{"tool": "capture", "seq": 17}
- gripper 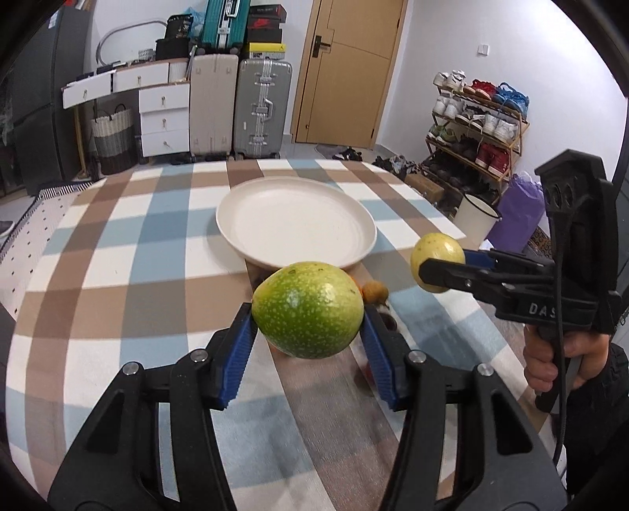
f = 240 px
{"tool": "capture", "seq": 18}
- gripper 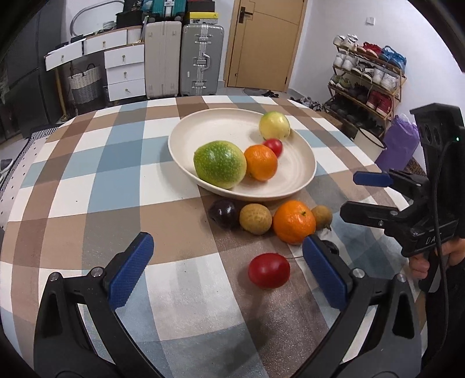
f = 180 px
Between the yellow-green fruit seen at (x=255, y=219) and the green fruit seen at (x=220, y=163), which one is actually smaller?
The yellow-green fruit
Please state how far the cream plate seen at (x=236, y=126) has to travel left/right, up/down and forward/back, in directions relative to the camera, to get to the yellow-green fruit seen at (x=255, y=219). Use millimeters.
Right by 11 millimeters, down by 144 millimeters, back by 164 millimeters
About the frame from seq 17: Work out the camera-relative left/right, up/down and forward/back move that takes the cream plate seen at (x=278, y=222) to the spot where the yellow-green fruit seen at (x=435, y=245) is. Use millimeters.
Right by 160 millimeters, down by 35 millimeters, back by 160 millimeters
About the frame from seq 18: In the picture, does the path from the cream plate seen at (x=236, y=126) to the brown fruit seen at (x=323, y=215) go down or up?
Down
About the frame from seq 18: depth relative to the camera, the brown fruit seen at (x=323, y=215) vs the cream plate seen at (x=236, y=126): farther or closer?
Closer
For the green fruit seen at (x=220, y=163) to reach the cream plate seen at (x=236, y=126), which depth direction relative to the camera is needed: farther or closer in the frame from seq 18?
Farther
